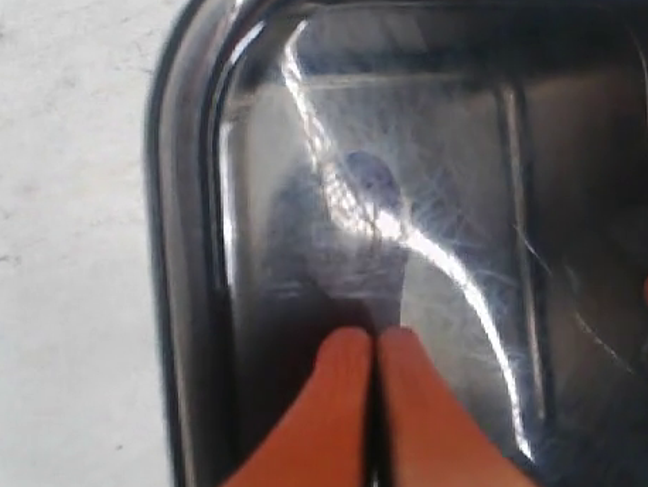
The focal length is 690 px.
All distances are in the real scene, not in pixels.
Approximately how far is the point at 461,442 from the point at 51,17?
0.139 metres

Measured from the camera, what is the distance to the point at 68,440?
176 mm

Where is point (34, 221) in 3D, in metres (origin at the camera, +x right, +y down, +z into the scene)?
(-0.068, -0.005, 0.169)

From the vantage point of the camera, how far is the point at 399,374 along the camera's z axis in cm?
9.9

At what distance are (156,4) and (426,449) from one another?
136mm

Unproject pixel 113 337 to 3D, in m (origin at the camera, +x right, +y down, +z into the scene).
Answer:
(-0.051, 0.023, 0.177)

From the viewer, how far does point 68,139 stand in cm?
17.0

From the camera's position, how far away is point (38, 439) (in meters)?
0.174

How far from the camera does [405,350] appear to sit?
10.7 cm

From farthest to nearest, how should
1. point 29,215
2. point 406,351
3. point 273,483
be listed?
point 29,215 → point 406,351 → point 273,483

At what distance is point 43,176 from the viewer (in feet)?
0.553

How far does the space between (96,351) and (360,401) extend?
10.3cm

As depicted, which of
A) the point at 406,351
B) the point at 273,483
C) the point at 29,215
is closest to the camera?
the point at 273,483

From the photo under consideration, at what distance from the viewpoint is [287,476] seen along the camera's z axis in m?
0.076

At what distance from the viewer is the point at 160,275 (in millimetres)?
177

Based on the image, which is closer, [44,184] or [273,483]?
[273,483]

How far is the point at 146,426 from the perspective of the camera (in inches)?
7.16

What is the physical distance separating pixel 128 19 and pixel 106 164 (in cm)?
3.6

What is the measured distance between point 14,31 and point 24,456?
99 mm

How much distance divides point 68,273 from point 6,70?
4.9cm

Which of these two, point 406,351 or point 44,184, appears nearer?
point 406,351

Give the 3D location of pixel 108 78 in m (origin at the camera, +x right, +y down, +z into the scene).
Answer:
(-0.052, -0.040, 0.172)
